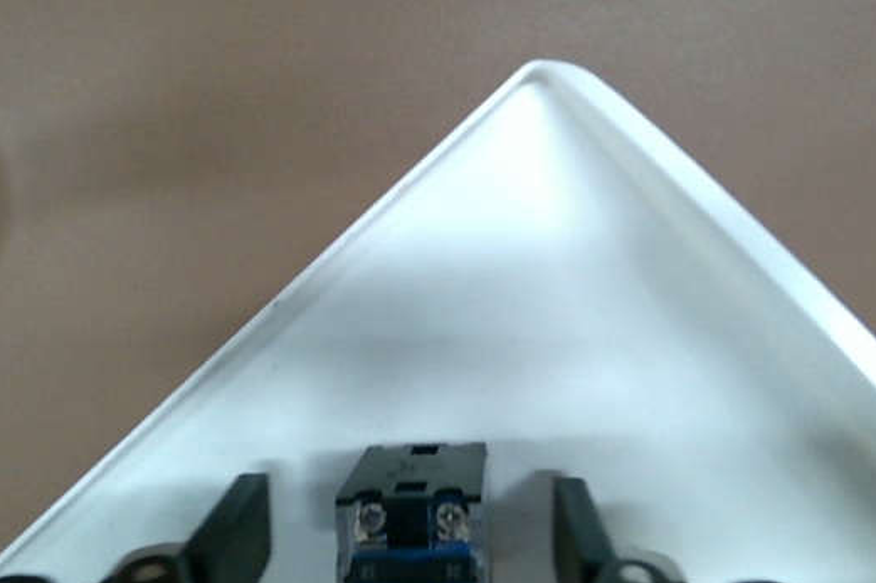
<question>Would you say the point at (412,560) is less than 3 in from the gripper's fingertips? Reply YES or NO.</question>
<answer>YES</answer>
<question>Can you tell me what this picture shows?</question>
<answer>A small black block-like part with two metal screws sits in a white tray on a brown surface, with dark gripper fingers on either side of it.</answer>
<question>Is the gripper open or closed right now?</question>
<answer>The gripper is open.</answer>
